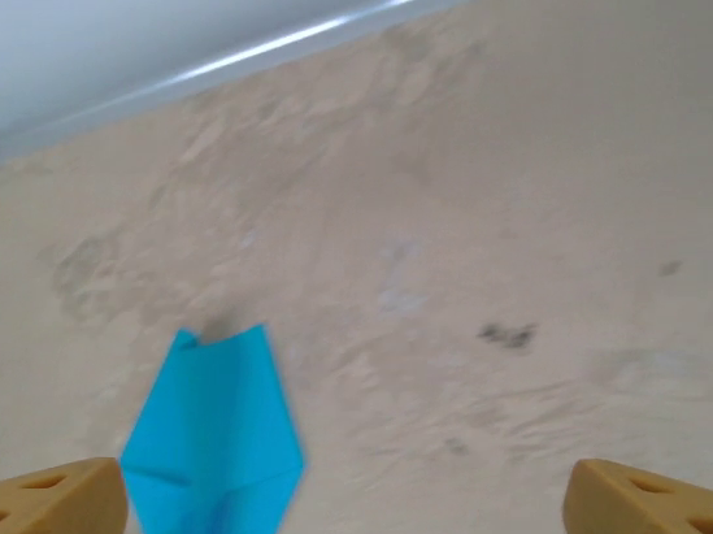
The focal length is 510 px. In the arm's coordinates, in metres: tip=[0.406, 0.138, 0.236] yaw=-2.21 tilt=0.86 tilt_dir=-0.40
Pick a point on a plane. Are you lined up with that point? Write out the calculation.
Plane: at (214, 470)
Going straight down, the gripper lands at: (447, 487)
Offset right in the image ≈ -0.145 m
Offset up in the image ≈ 0.009 m
Image right, in the arm's axes = (cos(yaw), sin(yaw)) = (cos(-2.21), sin(-2.21)) = (-0.597, -0.803)
Image up, in the arm's axes = (-sin(yaw), cos(yaw)) = (0.803, -0.597)
Move = offset right × image right + offset up × image up = -0.145 × (-0.597, -0.803) + 0.009 × (0.803, -0.597) = (0.094, 0.111) m
New position = tip + move = (0.406, 0.138) + (0.094, 0.111) = (0.500, 0.249) m
Distance to move = √(0.094² + 0.111²) = 0.145 m
Lined up (within 0.02 m)? 0.145 ≥ 0.02, so no
